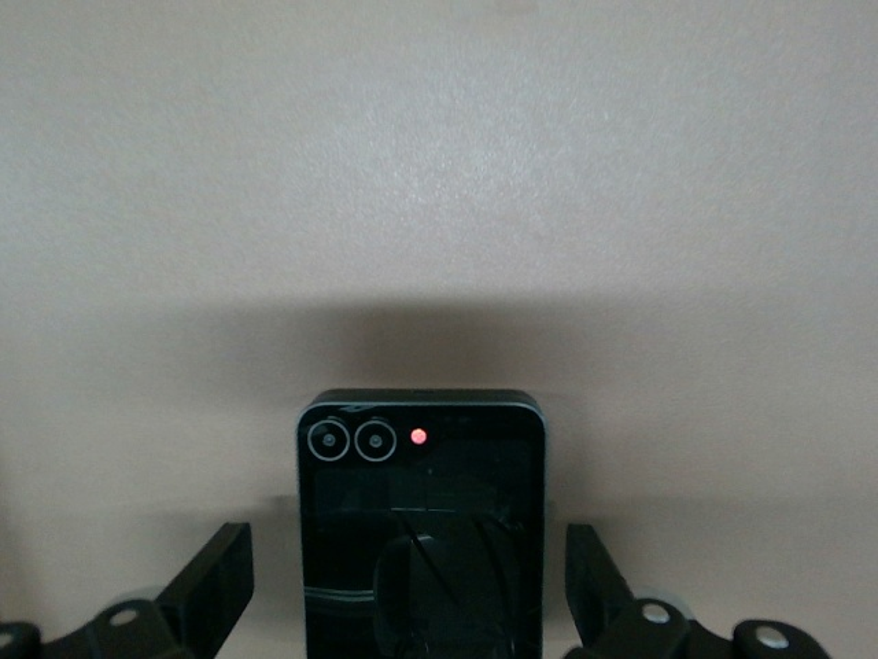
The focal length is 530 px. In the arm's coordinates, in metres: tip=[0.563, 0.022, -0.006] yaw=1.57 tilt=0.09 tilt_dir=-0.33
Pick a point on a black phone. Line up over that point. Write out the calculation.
Black phone: pixel (421, 481)
Where the gripper would land: (409, 536)
Gap right in the image ~ 0.006 m
Gap up in the image ~ 0.027 m
Image right, in the arm's axes = (cos(yaw), sin(yaw)) = (cos(1.57), sin(1.57)) = (0.001, 1.000)
Image up, in the arm's axes = (-sin(yaw), cos(yaw)) = (-1.000, 0.001)
Move = gap right * image right + gap up * image up = 0.006 * (0.001, 1.000) + 0.027 * (-1.000, 0.001) = (-0.027, 0.006) m
Target = tip + move = (0.563, 0.022) + (-0.027, 0.006) = (0.536, 0.028) m
Distance to move = sqrt((-0.027)**2 + 0.006**2) = 0.028 m
Already lined up (within 0.02 m)? 0.028 >= 0.02, so no
